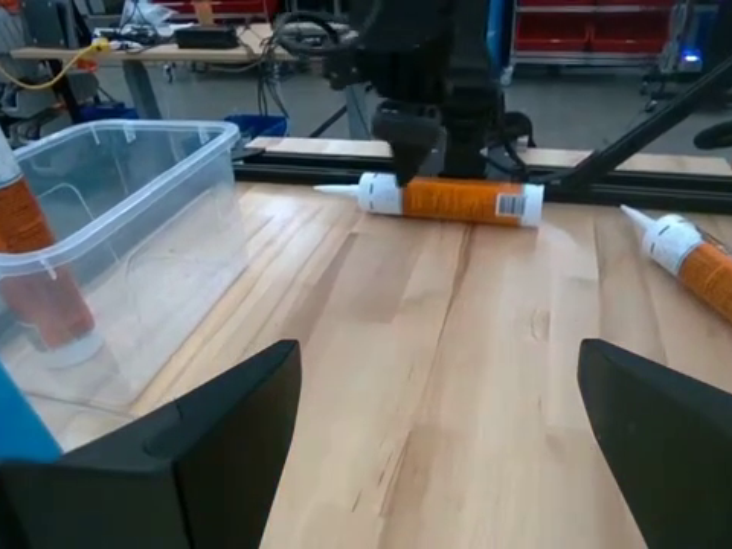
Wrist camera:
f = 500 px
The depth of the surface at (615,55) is 3914 mm.
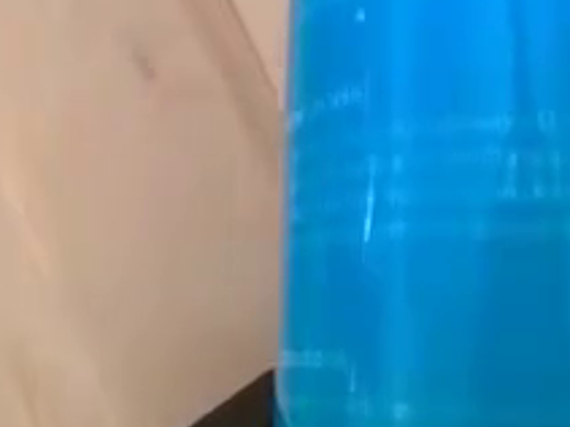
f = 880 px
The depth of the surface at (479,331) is 76 mm.
